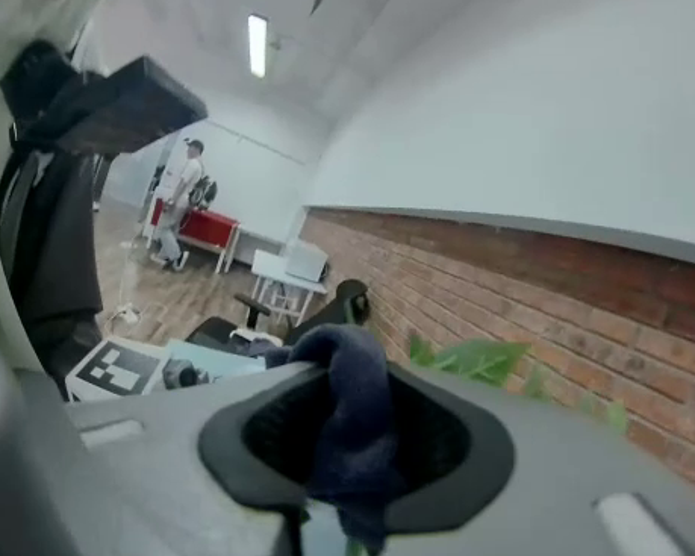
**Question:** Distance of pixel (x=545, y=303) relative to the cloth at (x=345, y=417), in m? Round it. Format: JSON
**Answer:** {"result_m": 0.63}

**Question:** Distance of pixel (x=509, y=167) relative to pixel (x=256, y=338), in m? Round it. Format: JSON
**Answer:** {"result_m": 1.32}

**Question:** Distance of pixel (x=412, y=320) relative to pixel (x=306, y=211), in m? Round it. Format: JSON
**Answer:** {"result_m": 3.34}

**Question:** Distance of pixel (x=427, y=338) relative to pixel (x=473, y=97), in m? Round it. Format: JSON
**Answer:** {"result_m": 0.99}

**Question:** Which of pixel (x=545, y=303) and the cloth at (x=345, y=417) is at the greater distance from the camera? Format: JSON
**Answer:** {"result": "pixel (x=545, y=303)"}

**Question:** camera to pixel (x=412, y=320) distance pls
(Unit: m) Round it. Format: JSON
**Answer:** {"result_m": 0.91}

